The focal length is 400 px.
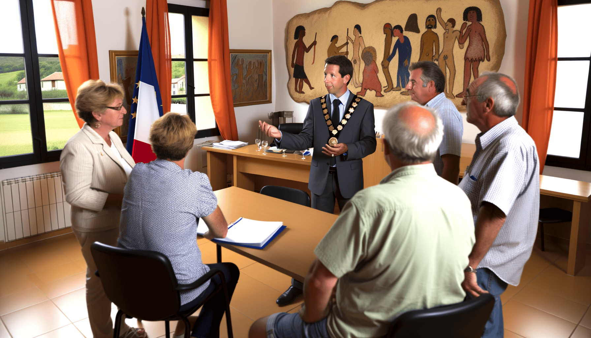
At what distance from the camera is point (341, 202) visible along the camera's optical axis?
2961 mm

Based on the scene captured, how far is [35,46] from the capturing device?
3850 mm

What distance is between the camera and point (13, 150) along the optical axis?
5.77m

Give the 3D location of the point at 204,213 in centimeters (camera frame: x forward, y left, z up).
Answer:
(179, 41, -20)

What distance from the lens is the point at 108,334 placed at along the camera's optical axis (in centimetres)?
234

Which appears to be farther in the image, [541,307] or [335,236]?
[541,307]

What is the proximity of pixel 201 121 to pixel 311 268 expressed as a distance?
4.67 m

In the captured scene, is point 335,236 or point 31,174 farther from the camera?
point 31,174

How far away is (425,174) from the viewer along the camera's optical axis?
1.23 meters

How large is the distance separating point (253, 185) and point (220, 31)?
80.7 inches

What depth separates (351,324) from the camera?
1283 mm

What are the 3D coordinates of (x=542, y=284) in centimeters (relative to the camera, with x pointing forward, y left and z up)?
(324, -199, -93)

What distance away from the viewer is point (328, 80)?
284 cm

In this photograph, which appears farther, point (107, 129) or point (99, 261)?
point (107, 129)

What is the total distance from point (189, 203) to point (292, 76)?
4488 mm

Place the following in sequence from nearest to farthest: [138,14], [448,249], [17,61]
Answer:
[448,249] < [17,61] < [138,14]

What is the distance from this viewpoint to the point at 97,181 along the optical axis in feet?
7.09

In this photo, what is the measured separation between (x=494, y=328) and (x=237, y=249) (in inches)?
49.4

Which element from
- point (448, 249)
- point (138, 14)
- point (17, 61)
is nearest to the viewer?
point (448, 249)

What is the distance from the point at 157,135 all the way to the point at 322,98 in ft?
5.09

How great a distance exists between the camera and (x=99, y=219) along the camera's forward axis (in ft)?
7.15

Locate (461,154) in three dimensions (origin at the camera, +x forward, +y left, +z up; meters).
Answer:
(3.94, -1.63, 0.14)

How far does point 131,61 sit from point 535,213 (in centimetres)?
426
